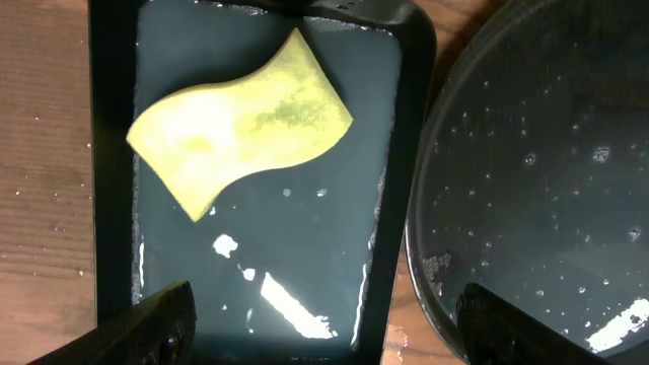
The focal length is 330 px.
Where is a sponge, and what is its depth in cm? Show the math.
Position in the image: (238, 122)
Opposite edges: (155, 173), (329, 80)
Size in pixels = sqrt((329 - 155)^2 + (173 - 80)^2) = 197 px
Real size: about 11.8 cm
Distance = focal length * real size / size in pixels = 330 * 11.8 / 197 = 19.8 cm
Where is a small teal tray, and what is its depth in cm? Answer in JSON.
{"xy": [395, 152], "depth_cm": 22.9}
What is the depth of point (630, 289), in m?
0.292
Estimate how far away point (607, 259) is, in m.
0.282
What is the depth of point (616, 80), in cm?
24.5
